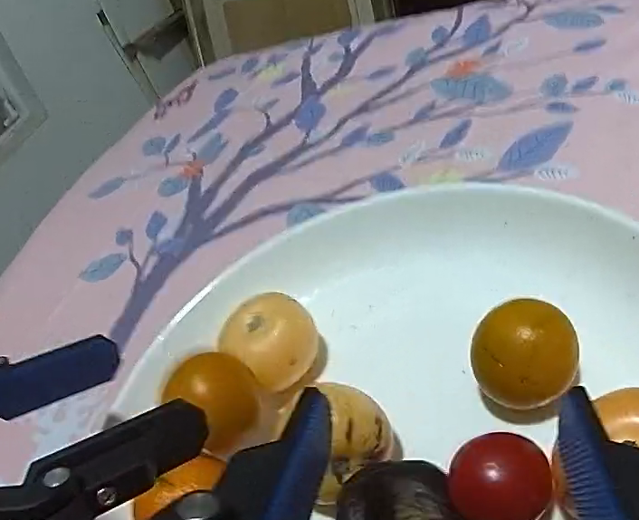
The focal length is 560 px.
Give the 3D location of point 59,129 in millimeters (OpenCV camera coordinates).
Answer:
(-703, -333, 1335)

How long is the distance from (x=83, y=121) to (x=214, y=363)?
1389 millimetres

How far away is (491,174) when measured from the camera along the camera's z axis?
297mm

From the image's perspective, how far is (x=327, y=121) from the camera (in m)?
0.42

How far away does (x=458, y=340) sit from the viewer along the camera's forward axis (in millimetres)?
219

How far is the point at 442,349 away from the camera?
22.0 centimetres

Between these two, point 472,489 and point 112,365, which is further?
point 112,365

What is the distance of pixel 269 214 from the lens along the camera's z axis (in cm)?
35.8

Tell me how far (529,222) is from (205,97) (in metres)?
0.44

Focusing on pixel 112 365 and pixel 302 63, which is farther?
pixel 302 63

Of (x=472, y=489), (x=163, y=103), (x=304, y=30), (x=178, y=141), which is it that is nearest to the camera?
(x=472, y=489)

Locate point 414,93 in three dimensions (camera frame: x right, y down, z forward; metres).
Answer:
(0.068, -0.124, 0.400)

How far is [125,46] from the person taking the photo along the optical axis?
56.63 inches

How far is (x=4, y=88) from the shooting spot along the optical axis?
124.5 cm

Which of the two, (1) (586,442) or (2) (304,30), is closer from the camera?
(1) (586,442)

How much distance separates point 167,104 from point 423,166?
40.0 centimetres

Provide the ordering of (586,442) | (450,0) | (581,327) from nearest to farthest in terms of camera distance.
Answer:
(586,442), (581,327), (450,0)

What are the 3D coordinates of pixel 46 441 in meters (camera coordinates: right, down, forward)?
(-0.172, 0.107, 0.299)

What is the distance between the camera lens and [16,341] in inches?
15.35

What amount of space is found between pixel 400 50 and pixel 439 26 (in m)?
0.04

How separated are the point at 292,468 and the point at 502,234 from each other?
16.2 cm

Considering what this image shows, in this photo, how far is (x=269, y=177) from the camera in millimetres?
392

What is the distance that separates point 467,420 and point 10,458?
288mm
